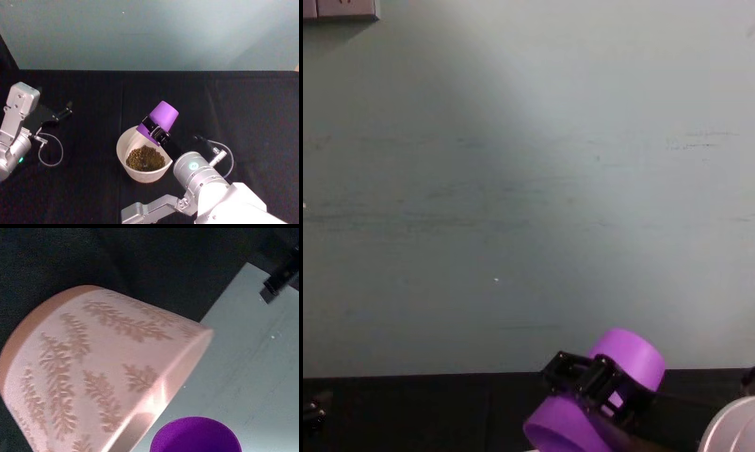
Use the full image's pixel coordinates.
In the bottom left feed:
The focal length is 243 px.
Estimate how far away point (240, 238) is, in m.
0.369
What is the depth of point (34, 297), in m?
0.125
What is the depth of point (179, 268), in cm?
25.1
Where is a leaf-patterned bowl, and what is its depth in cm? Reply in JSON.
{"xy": [99, 381], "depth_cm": 10.3}
